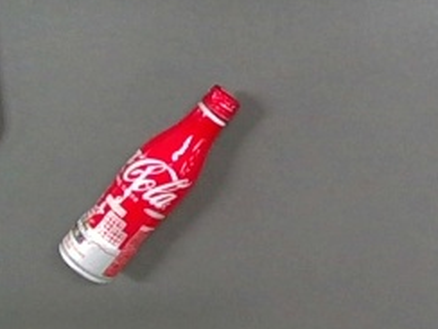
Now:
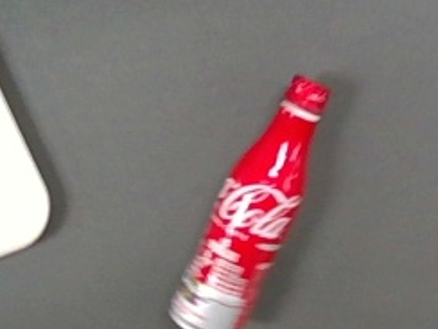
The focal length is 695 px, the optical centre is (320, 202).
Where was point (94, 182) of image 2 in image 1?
[30, 122]
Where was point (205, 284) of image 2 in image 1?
[93, 229]
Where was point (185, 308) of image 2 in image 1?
[71, 244]
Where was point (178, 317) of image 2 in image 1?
[64, 250]
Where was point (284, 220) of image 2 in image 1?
[171, 195]
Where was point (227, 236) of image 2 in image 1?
[122, 195]
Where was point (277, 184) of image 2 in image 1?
[174, 165]
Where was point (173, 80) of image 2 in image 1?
[120, 59]
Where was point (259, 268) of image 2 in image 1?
[141, 229]
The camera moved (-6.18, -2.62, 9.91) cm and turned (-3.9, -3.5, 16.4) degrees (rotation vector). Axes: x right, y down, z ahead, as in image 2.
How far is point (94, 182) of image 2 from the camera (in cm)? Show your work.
Same point in image 1: (30, 122)
Lens distortion: small
With the camera's turn undone = (30, 122) rotated by (3.9, 3.5, -16.4) degrees = (59, 155)
Parallax in x = 59 - 94 = -35 px
Pixels from centre = 59 - 320 = -261 px
Depth = (focal length · move right - pixels from centre · move ahead) / parallax = (695 · (-6.18) - (-261) · 9.91) / (-35) = (-4295.1 - (-2586.51)) / (-35) = -1708.59 / (-35) = 48.8 cm
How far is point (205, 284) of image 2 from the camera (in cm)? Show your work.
Same point in image 1: (93, 229)
Lens distortion: small
With the camera's turn undone = (93, 229) rotated by (3.9, 3.5, -16.4) degrees = (149, 238)
Parallax in x = 149 - 205 = -56 px
Pixels from centre = 149 - 320 = -171 px
Depth = (focal length · move right - pixels from centre · move ahead) / parallax = (695 · (-6.18) - (-171) · 9.91) / (-56) = (-4295.1 - (-1694.61)) / (-56) = -2600.49 / (-56) = 46.4 cm
